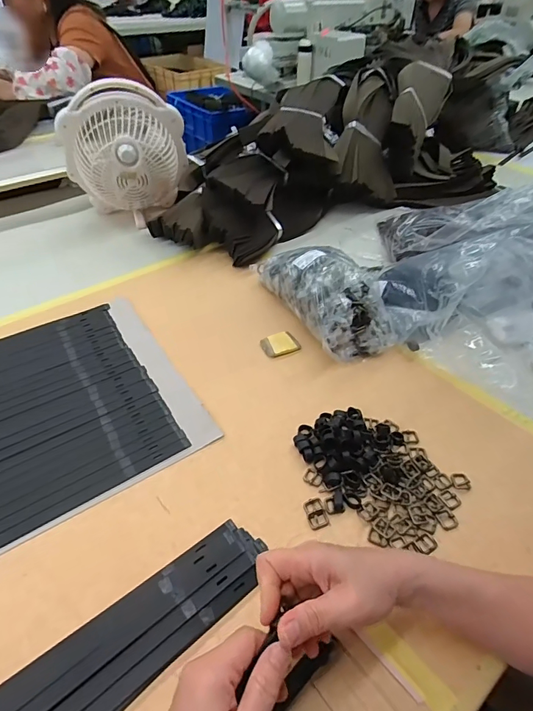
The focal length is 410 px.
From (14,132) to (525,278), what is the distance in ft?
4.34

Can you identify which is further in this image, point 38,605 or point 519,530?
point 519,530

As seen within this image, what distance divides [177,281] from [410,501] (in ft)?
1.84

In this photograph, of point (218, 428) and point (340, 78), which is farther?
point (340, 78)

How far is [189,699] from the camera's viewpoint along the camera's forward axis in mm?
279

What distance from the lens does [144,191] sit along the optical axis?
2.926 feet

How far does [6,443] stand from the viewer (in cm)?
53.7

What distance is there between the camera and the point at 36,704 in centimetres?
35.0

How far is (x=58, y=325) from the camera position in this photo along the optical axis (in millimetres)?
697

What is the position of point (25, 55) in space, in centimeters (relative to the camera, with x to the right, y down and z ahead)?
(-89.9, -111.9, 152.3)

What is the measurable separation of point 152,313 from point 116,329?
0.07m

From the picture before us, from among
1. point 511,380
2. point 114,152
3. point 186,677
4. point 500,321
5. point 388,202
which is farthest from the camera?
point 388,202

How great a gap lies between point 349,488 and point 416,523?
8.1cm

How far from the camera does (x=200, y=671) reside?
291mm

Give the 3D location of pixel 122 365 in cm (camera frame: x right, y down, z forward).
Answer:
(-22.2, 1.6, 63.3)

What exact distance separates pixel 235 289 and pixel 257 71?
1.78 metres

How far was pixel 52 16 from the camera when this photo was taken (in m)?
1.41

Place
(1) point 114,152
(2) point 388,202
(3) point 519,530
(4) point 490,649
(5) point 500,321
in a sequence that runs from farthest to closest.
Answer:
(2) point 388,202, (1) point 114,152, (5) point 500,321, (3) point 519,530, (4) point 490,649

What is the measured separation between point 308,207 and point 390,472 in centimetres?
69.1

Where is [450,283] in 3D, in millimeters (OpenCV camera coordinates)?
(254, -99, 564)

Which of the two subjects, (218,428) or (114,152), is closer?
(218,428)

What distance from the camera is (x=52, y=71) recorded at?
4.200 feet

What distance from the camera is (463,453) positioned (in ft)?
1.75
